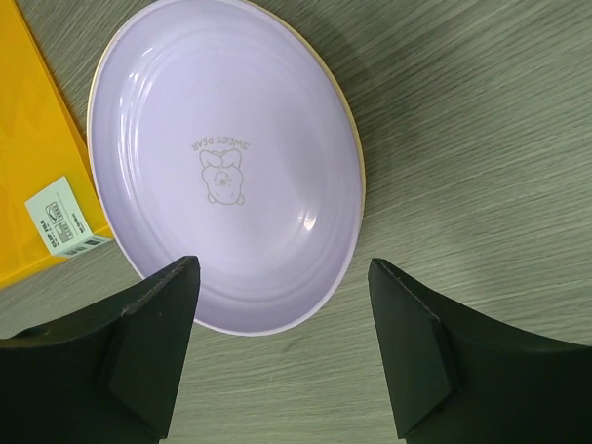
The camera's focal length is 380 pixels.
Q1. how much left or right till im lined up with the peach plate at x=357, y=169
Report lengths in centimetres. Leave out the unit. Count left as positive.
A1. -3.5

Q2. how much left or right till im lined up with the lilac plate at x=229, y=160
Report lengths in centimetres. Leave out the unit. Count left as positive.
A2. 3.4

Q3. How far forward is the peach plate at x=357, y=169, measured from the fingertips along where the gripper points? Report lengths in centimetres. Leave out the unit.
A3. 5.1

Q4. What advance is still needed to bring the fingertips level with the lilac plate at x=229, y=160? Report lengths in centimetres. Leave out the unit.
A4. 9.5

